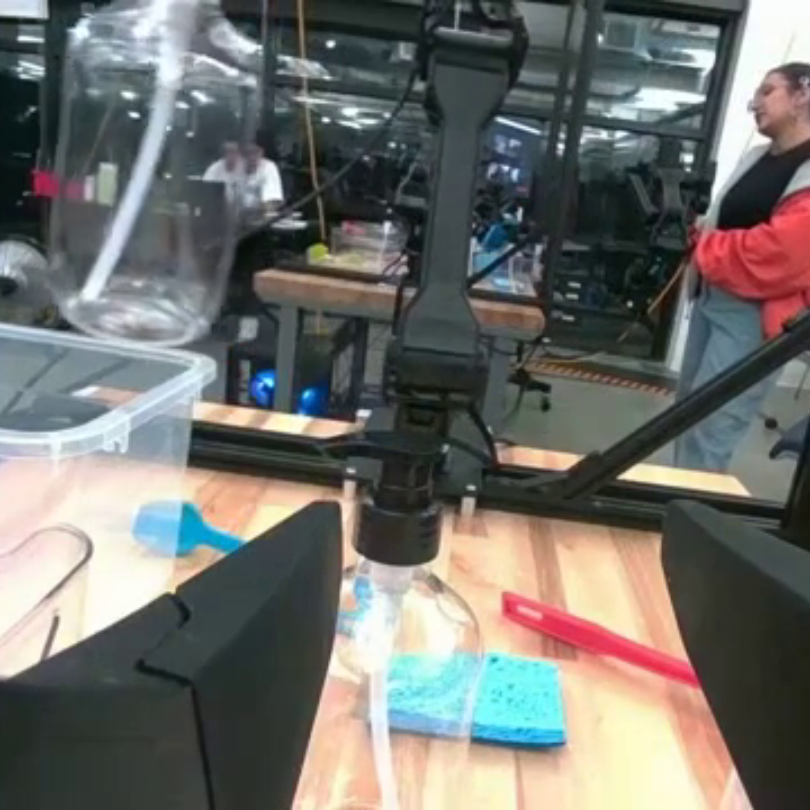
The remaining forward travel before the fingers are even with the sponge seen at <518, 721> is 7.9 inches.
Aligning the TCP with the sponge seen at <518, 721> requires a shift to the right.
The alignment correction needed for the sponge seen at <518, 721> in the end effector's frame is 1.1 inches right and 8.7 inches down.
